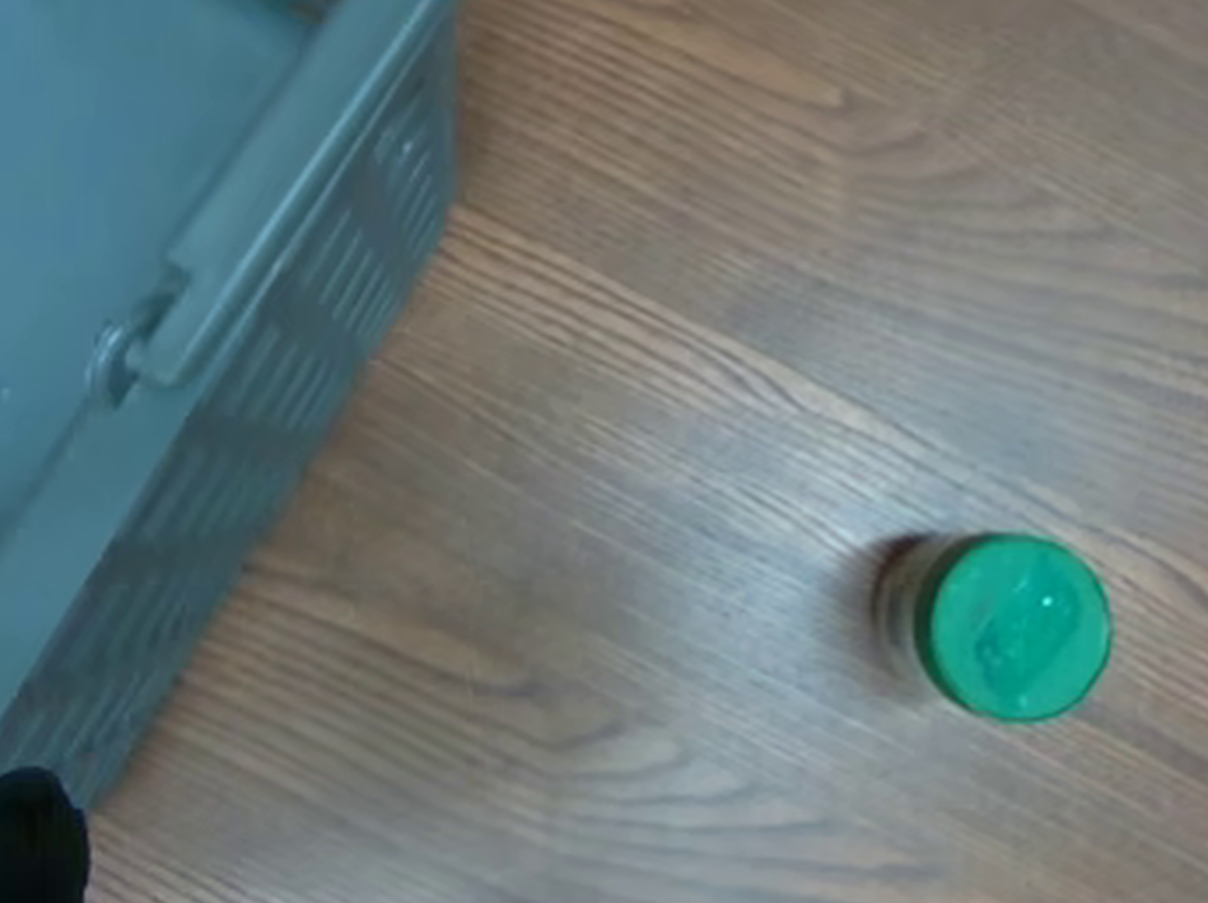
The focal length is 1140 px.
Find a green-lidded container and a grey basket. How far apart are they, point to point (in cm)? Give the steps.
Green-lidded container: at (989, 600), depth ≈ 39.4 cm
Grey basket: at (15, 47), depth ≈ 46.8 cm
Gap in the image plane ≈ 44.2 cm
Depth gap = 46.8 - 39.4 = 7.4 cm
Total distance = √(gap in the image plane² + depth gap²) = √(44.2² + 7.4²) = 44.8 cm
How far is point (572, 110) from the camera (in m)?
0.487
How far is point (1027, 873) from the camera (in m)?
0.470
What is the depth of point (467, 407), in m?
0.470
